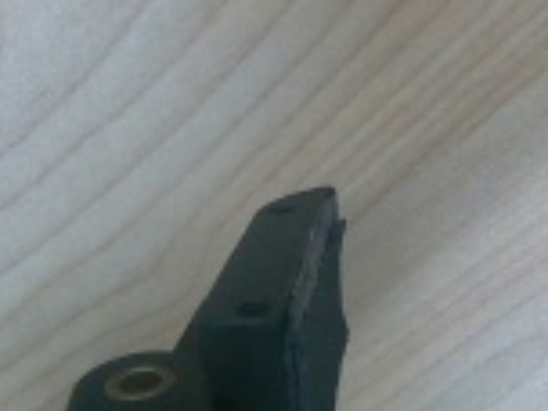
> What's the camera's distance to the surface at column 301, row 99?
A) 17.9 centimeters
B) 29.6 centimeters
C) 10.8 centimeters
A)
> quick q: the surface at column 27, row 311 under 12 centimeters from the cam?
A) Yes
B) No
B)
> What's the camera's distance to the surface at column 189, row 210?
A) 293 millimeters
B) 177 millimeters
B)
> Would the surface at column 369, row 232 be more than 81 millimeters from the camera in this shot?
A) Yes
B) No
A)
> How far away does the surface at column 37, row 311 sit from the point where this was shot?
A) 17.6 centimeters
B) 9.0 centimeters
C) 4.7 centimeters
A)
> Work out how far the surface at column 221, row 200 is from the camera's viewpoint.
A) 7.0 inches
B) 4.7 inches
A)
